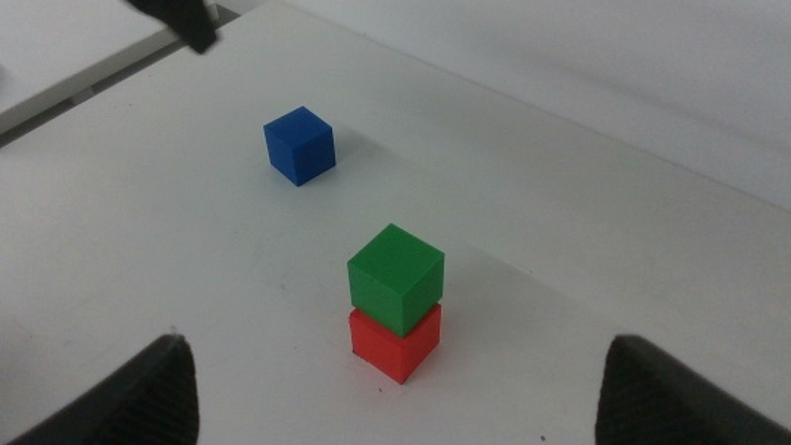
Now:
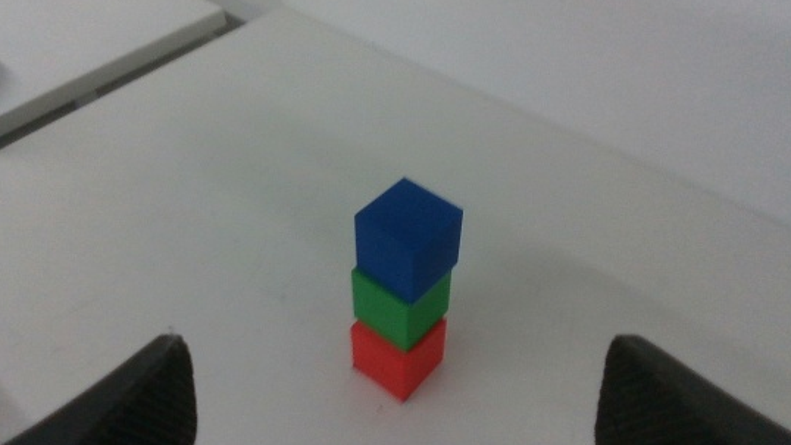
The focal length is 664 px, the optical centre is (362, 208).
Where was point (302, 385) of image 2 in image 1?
[304, 370]
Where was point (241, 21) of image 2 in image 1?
[235, 14]
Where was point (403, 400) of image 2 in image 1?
[402, 381]
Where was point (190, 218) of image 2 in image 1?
[190, 211]
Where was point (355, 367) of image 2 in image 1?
[354, 352]
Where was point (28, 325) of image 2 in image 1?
[37, 320]
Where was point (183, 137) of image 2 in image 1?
[180, 131]
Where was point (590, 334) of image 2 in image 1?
[580, 313]
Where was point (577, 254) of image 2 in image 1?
[567, 237]
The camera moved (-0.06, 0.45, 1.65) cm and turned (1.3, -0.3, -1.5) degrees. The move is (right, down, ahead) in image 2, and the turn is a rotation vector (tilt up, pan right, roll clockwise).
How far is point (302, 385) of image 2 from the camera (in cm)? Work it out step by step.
Same point in image 1: (304, 370)
Lens distortion: small
Corrected for the turn = (304, 370) rotated by (-1.3, 0.3, 1.5) degrees = (303, 384)
Disparity in x = 303 − 302 = 1 px, too small to triangulate
Depth by eye ≈ 50.3 cm
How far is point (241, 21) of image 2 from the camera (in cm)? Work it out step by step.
Same point in image 1: (235, 14)
Lens distortion: small
Corrected for the turn = (235, 14) rotated by (-1.3, 0.3, 1.5) degrees = (244, 27)
Disparity in y = 27 − 21 = 6 px, too small to triangulate
Depth by eye ≈ 99.9 cm
